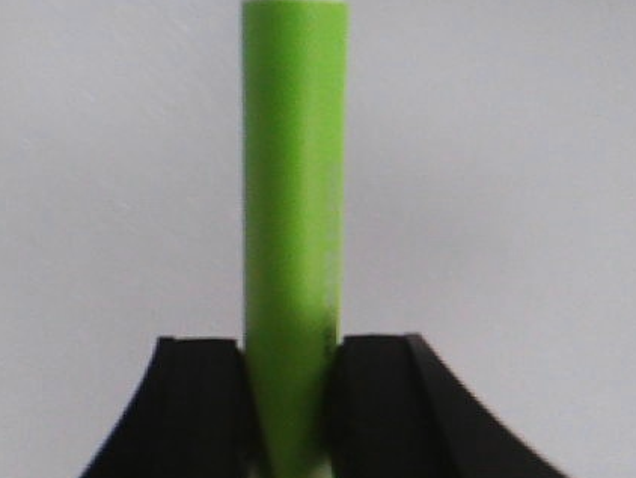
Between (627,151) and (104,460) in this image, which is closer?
(104,460)

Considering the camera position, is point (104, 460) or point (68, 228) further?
point (68, 228)

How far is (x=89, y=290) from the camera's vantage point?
22.9cm

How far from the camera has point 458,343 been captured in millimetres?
226

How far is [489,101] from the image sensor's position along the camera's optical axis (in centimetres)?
23.0

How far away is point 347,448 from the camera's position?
0.09 metres

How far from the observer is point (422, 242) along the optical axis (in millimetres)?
228

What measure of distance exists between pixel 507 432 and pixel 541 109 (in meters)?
0.16

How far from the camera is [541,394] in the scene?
22.4 centimetres

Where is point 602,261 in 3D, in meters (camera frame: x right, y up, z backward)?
(0.084, -0.006, -0.226)

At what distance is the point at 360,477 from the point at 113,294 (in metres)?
0.16

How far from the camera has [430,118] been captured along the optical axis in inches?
9.07

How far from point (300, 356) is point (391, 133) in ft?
0.45

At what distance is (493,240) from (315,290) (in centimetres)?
13.6

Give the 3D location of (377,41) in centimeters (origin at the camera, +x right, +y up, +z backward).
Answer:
(1.9, 6.2, -23.2)

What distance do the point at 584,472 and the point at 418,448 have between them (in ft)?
0.50

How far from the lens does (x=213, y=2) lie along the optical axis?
23.4 cm

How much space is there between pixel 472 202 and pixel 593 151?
3.9 cm

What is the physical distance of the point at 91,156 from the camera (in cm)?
23.2

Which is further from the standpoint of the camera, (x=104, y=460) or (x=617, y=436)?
(x=617, y=436)

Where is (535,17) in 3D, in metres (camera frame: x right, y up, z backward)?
(0.067, 0.069, -0.231)
